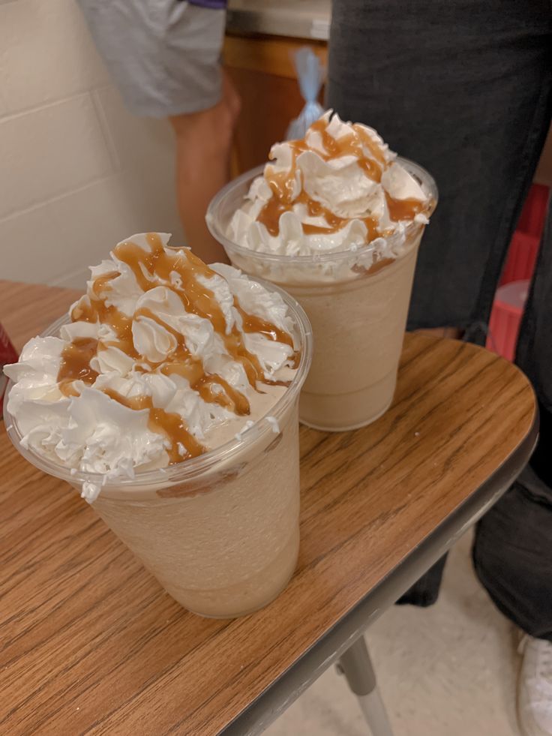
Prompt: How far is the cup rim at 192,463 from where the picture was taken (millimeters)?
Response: 292 millimeters

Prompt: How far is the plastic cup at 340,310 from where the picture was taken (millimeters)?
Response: 380 millimeters

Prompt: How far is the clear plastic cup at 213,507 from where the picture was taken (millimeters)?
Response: 310 millimeters

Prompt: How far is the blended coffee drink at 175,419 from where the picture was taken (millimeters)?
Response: 301 millimeters

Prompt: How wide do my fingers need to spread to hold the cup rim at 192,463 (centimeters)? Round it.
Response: 10 centimeters

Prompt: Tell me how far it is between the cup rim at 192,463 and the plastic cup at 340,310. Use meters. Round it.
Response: 0.12 meters

